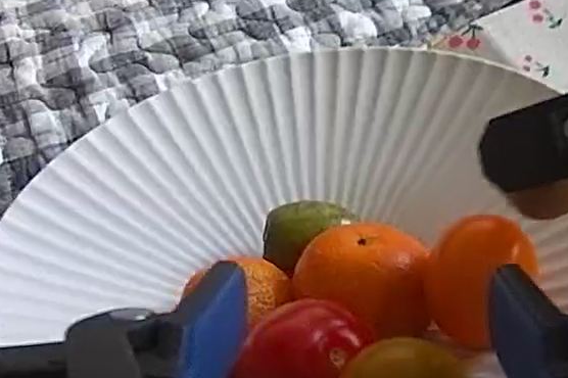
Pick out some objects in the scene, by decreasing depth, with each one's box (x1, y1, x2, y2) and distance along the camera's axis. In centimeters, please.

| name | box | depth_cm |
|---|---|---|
| green fruit | [263, 200, 358, 274] | 24.2 |
| orange tomato | [182, 256, 293, 327] | 21.7 |
| orange tomato | [291, 222, 429, 339] | 20.8 |
| orange tomato | [424, 215, 537, 350] | 19.9 |

